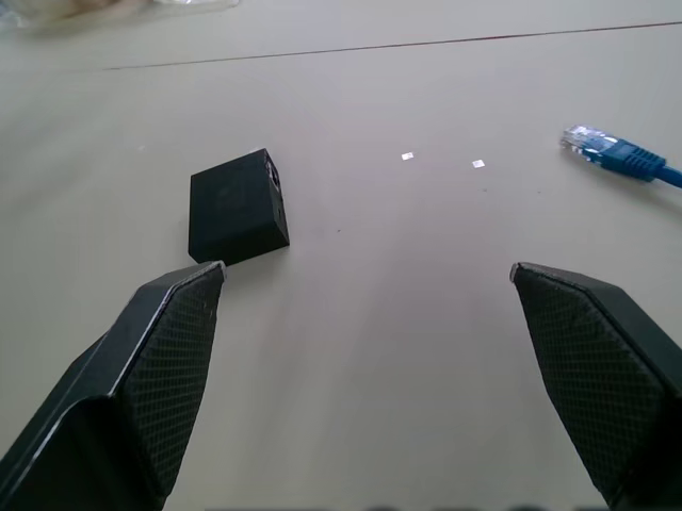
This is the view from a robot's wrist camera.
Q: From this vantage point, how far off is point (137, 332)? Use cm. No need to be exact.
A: approximately 6 cm
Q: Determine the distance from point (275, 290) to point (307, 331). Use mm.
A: approximately 27 mm
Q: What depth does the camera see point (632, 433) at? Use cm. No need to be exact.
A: approximately 6 cm
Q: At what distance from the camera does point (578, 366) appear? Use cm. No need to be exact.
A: approximately 7 cm
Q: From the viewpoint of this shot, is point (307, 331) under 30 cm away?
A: yes
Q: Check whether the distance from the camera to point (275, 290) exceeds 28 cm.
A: no
